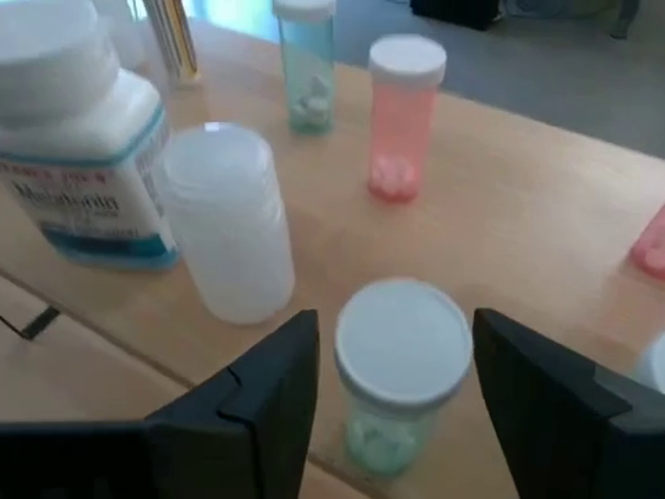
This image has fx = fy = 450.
Of the blue label near (54,153) and the white-capped greenish bottle near (403,374), the one nearer the lens is the white-capped greenish bottle.
Pixel (475,434) sits 5.2 in from the camera.
Measured from the camera, the farther of pixel (108,183) and pixel (342,50) is pixel (342,50).
In camera coordinates, pixel (261,169) has a depth of 4.7 in.
Measured in 3D, the distance from the white-capped greenish bottle near (403,374) to the blue label near (54,153) is 4.5 in.
